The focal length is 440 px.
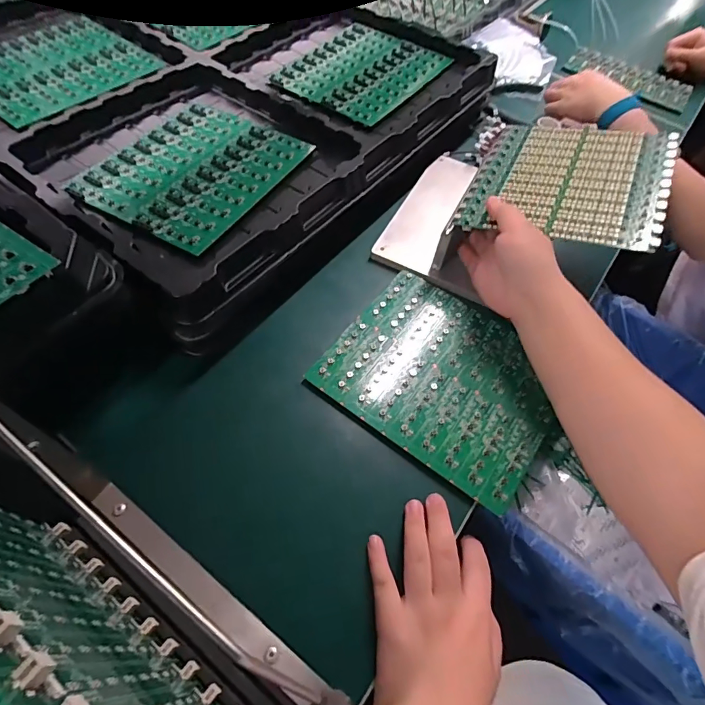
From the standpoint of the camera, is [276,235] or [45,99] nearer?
[276,235]

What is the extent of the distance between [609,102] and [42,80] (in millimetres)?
684

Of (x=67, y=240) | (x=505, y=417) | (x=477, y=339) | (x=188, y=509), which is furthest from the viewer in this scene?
(x=477, y=339)

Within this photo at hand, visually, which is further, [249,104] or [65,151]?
[249,104]

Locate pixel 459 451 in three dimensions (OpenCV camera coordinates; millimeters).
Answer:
(89, 83, 367)

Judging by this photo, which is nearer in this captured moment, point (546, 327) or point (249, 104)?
point (546, 327)

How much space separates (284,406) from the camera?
406mm

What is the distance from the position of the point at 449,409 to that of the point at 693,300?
0.55m

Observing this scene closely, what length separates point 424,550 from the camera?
1.025 ft

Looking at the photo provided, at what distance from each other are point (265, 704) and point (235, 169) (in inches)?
17.57

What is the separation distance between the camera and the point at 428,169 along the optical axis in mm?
551

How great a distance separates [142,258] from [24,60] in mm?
388

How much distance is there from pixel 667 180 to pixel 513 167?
0.14m

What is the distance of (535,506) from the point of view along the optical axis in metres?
0.72

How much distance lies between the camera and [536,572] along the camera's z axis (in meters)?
0.49

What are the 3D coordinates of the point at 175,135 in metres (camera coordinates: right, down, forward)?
(-0.193, -0.237, 0.482)

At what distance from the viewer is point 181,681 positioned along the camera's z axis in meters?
0.23

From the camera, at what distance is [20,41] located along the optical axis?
0.55 meters

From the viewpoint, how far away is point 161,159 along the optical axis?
457 millimetres

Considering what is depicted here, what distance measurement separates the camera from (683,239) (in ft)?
1.79

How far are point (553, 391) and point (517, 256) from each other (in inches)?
4.60

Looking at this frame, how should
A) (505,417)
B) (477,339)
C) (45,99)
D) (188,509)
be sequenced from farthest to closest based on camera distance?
(45,99) → (477,339) → (505,417) → (188,509)

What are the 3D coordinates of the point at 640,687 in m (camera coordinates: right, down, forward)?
(0.326, 0.380, 0.501)
